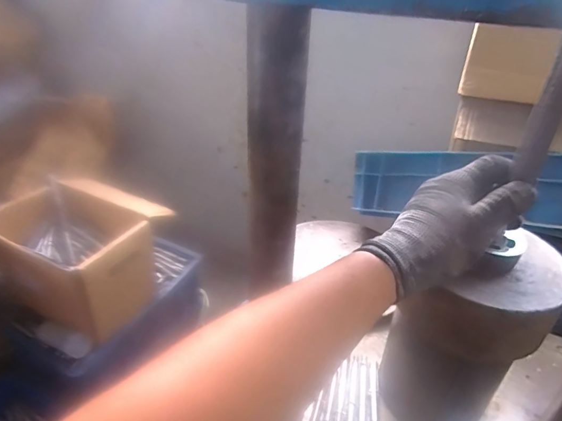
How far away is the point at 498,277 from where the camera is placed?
0.378 m

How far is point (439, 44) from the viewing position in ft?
2.797

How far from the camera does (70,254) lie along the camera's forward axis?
2.660 feet

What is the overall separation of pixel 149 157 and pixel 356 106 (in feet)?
2.036

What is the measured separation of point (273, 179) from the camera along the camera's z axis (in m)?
0.450

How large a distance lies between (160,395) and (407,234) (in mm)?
227

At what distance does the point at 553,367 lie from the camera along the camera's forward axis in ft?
1.951

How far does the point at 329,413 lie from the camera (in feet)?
1.641

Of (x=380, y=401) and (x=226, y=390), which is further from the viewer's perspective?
(x=380, y=401)

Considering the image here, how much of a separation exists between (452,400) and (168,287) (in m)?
0.626

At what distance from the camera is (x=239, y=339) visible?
25.2 centimetres

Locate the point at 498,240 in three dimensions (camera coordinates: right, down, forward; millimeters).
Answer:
(204, 28, 392)

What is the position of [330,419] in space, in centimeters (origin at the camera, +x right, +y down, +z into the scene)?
(6.0, 25.6, 49.5)

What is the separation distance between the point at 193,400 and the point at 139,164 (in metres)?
1.109

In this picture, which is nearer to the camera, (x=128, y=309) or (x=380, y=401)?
(x=380, y=401)

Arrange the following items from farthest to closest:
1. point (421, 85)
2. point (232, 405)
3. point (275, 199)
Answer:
1. point (421, 85)
2. point (275, 199)
3. point (232, 405)

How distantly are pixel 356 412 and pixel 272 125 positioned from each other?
368 mm

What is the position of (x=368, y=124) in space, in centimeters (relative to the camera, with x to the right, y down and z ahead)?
(21.8, -21.8, 102.2)

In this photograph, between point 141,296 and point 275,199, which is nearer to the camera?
point 275,199

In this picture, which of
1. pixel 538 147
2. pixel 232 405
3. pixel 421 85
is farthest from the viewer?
pixel 421 85

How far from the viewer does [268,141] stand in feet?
1.411

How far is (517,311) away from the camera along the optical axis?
0.346 m

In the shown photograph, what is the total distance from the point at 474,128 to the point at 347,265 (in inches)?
19.88
